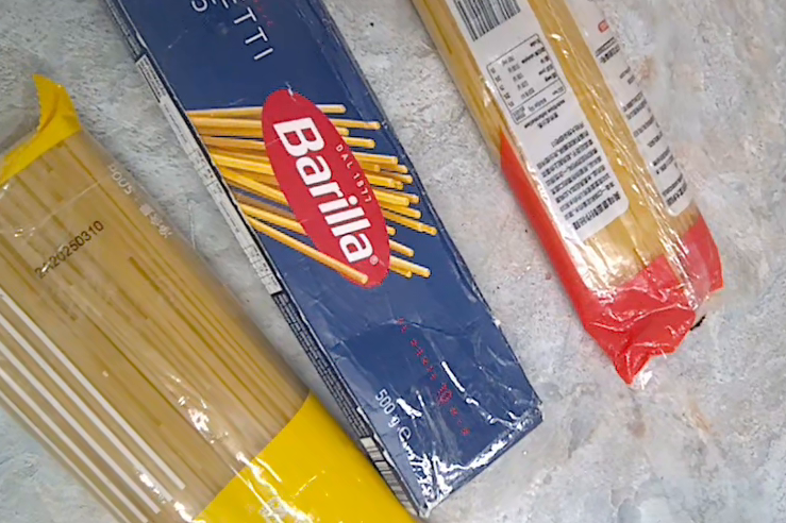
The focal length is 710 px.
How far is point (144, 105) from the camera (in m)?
0.295
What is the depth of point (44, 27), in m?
0.280
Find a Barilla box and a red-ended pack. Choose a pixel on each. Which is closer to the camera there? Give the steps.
Barilla box: at (244, 60), depth ≈ 27.9 cm
Red-ended pack: at (534, 55), depth ≈ 34.9 cm
Compare the depths: 27.9 < 34.9
Closer to the camera: Barilla box
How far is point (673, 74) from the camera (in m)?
0.423
